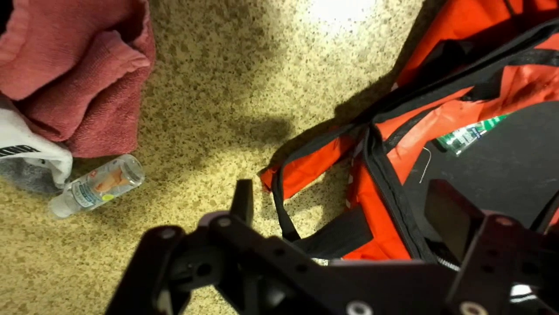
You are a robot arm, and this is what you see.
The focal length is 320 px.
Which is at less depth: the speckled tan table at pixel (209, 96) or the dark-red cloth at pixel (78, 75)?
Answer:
The dark-red cloth is in front.
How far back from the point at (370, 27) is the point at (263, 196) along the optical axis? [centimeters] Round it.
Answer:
Looks like 6 centimetres.
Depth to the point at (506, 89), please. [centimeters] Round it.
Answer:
I'd say 29 centimetres.
